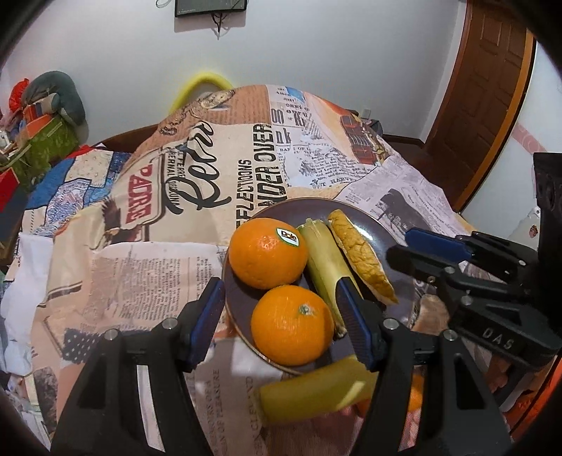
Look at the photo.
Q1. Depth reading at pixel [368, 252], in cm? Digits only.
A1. 17.2

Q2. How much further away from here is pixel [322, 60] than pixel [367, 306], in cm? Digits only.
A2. 103.5

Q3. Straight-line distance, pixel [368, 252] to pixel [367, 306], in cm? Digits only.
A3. 9.3

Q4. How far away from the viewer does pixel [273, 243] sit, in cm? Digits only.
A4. 16.0

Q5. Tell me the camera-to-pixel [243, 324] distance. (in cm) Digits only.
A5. 16.3

